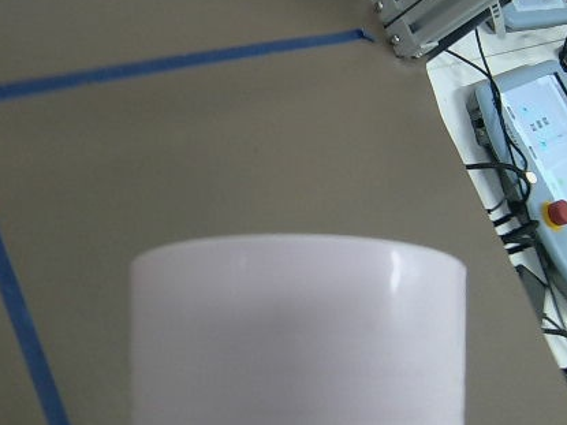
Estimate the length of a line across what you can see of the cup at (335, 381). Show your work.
Physical span ≈ 6.3 cm
Edge pixels: (131, 381), (465, 381)
Span in the image = 465 − 131 = 334 px
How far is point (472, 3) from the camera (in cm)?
48.6
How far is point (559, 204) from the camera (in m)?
0.708
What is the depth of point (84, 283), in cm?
34.0
